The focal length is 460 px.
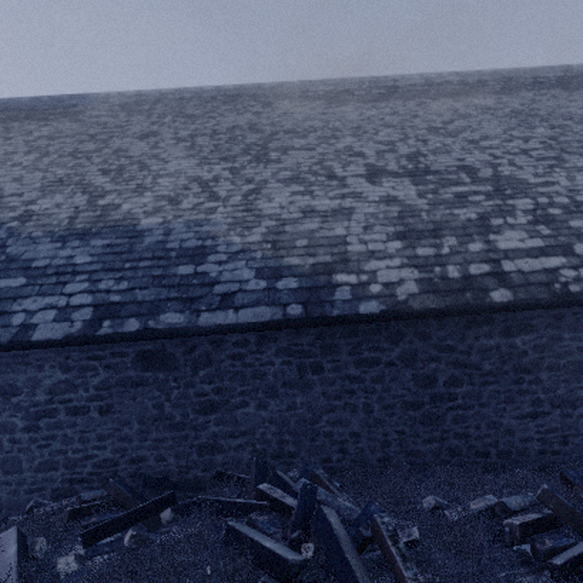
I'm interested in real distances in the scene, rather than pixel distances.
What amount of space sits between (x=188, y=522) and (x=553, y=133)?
11.0 m

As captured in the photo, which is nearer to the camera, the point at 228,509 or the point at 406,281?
the point at 228,509

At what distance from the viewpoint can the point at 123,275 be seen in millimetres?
8138

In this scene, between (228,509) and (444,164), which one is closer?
(228,509)

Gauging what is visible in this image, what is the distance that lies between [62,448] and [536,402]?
744 centimetres

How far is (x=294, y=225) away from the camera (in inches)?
336

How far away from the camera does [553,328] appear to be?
671cm

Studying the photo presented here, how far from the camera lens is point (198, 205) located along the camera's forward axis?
30.6 ft

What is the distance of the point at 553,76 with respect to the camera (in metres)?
12.3

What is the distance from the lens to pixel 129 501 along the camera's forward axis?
7.09 metres

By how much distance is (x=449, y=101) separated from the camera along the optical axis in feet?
39.4

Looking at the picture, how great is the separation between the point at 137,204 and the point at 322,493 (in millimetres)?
6596

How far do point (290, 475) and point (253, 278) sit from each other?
317 centimetres

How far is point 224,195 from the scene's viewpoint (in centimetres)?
947

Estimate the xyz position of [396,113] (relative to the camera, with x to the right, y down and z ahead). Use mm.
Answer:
(2809, -4684, 11711)

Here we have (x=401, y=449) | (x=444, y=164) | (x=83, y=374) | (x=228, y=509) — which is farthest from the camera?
(x=444, y=164)

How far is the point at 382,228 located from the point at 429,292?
1.77m

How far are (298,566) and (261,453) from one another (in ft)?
8.42

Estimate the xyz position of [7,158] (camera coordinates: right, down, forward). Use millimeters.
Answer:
(-6424, -3057, 11498)

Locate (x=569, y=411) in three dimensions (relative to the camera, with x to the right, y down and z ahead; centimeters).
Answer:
(443, 191, 674)

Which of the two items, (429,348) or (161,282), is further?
(161,282)

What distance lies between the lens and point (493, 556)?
4715 millimetres

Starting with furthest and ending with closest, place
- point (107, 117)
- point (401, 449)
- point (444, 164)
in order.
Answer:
point (107, 117), point (444, 164), point (401, 449)
